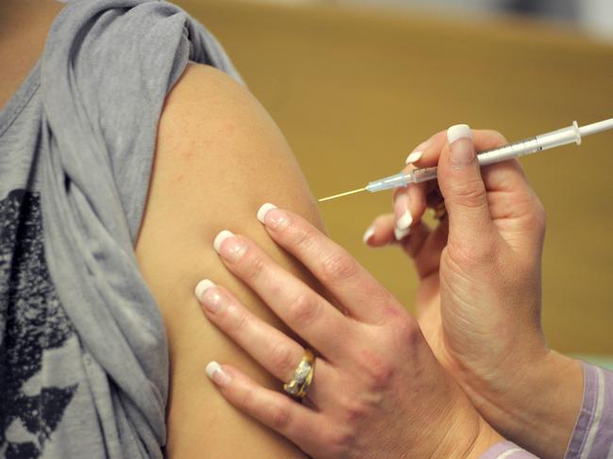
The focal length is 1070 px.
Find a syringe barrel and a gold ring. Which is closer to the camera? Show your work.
Syringe barrel: at (487, 157), depth ≈ 50.4 cm
Gold ring: at (302, 376), depth ≈ 44.0 cm
Comparison: 44.0 < 50.4
Closer to the camera: gold ring
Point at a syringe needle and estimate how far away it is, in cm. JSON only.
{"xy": [340, 195], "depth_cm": 50.2}
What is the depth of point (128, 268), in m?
0.41
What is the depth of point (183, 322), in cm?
43.1
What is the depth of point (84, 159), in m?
0.42
